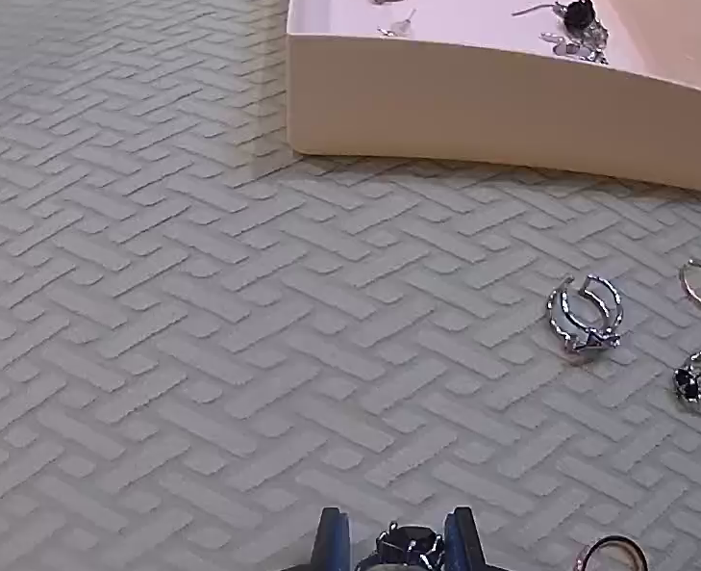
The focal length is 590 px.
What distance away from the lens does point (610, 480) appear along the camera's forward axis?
147 mm

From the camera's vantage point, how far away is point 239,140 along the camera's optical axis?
0.20 metres

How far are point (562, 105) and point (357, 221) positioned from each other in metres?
0.07

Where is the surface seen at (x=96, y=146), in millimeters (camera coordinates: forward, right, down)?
(191, -89, -51)

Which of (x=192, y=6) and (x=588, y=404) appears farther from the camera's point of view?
(x=192, y=6)

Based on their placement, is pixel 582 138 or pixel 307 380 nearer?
pixel 307 380

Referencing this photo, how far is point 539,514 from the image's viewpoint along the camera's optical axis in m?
0.14

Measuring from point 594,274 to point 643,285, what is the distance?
0.061ft

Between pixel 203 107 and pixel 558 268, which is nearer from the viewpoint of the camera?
pixel 558 268

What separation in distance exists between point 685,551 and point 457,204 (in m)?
0.13

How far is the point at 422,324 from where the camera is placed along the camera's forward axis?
16.5 centimetres

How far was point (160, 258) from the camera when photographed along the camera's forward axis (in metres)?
0.17

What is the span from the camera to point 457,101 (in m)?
0.17

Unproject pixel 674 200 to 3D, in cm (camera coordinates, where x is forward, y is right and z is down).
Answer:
(20.1, 12.2, -3.6)

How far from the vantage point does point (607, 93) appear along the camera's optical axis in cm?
16.5

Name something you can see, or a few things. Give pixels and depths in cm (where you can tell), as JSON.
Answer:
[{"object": "cream box", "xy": [512, 124], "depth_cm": 17.9}, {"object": "silver double ring", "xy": [585, 312]}, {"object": "green woven cover", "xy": [51, 367], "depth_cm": 15.1}, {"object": "silver dark-stone ring", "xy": [699, 385]}]

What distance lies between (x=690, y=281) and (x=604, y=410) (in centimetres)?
6.5

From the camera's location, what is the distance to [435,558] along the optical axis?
0.357ft
